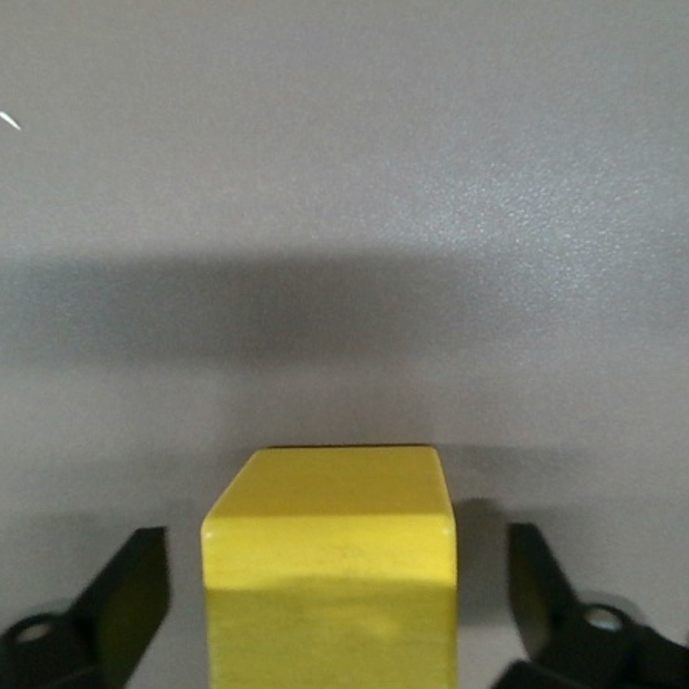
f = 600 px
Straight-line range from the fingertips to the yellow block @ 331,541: 5.0 cm.
